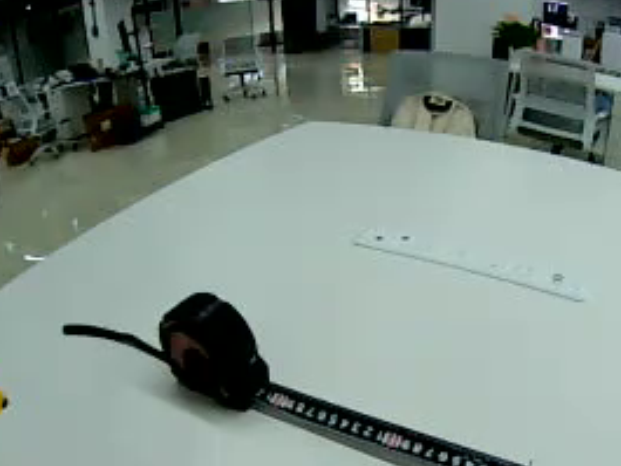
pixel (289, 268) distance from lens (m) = 0.58
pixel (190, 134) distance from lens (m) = 4.48
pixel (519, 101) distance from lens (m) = 2.62
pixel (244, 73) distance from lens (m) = 5.74
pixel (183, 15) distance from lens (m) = 5.80
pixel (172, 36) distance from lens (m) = 5.80
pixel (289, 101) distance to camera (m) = 5.19
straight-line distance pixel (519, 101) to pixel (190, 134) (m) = 2.92
